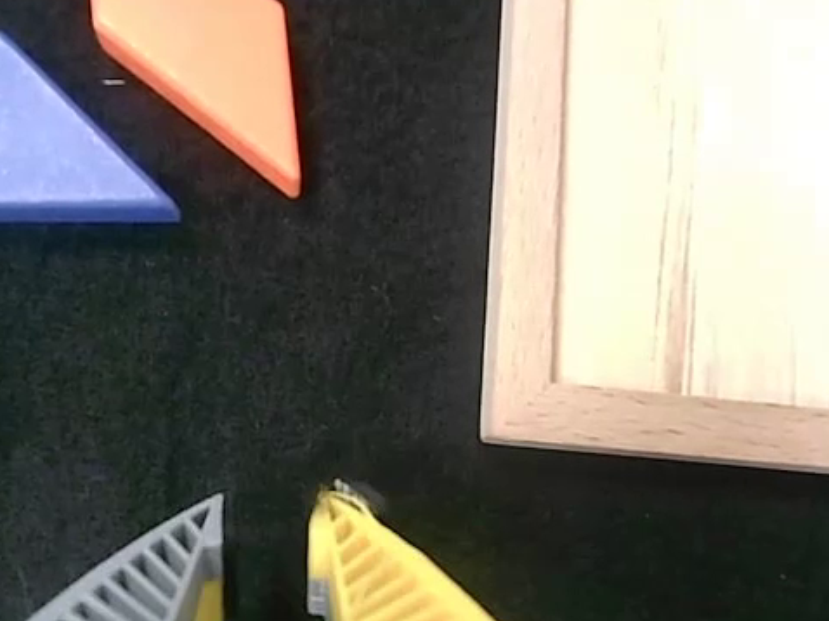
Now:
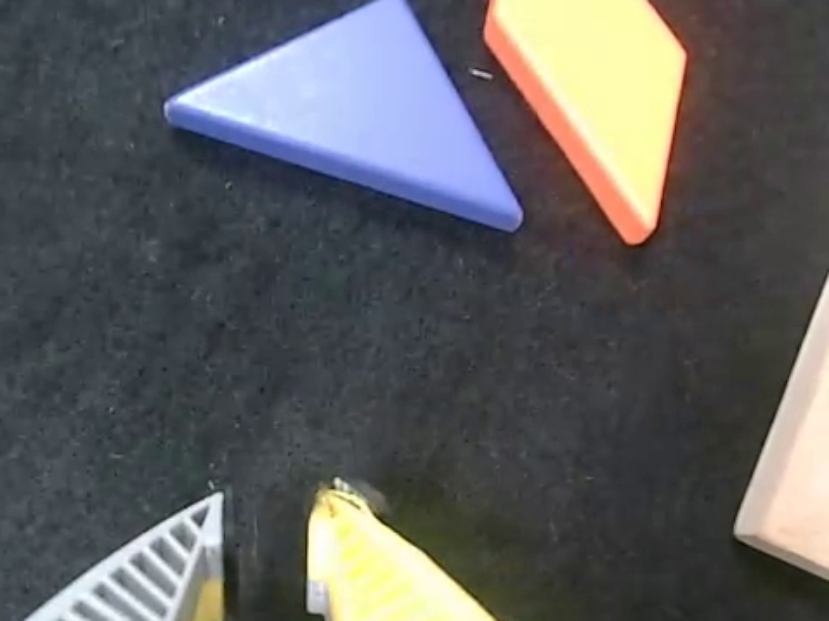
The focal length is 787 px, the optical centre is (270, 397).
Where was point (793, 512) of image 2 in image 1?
[515, 399]
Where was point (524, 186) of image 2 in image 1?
[181, 176]
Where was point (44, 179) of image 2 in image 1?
out of view
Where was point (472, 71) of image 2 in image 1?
[104, 82]
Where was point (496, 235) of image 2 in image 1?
[170, 228]
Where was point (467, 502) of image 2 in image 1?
[217, 489]
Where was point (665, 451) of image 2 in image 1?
[385, 381]
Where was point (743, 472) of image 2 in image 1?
[462, 376]
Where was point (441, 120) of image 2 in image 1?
[72, 139]
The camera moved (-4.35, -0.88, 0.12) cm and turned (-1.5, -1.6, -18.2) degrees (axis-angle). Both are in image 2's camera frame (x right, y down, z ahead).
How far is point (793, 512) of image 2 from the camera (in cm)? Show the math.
In image 1: (515, 399)
Lens distortion: small
Without the rotation = (515, 399) rotated by (1.5, 1.6, 18.2) degrees = (529, 459)
Disparity in x = 529 − 793 = -264 px
Pixels from centre = 529 − 270 = 259 px
Depth = (focal length × move right − pixels from centre × move ahead) / disparity = (787 × (-4.35) − 259 × 0.12) / (-264) = (-3423.45 − 31.08) / (-264) = -3454.53 / (-264) = 13.1 cm
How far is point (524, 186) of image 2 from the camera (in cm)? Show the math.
In image 1: (181, 176)
Lens distortion: small
Without the rotation = (181, 176) rotated by (1.5, 1.6, 18.2) degrees = (279, 141)
Disparity in x = 279 − 524 = -245 px
Pixels from centre = 279 − 270 = 9 px
Depth = (focal length × move right − pixels from centre × move ahead) / disparity = (787 × (-4.35) − 9 × 0.12) / (-245) = (-3423.45 − 1.08) / (-245) = -3424.53 / (-245) = 14.0 cm
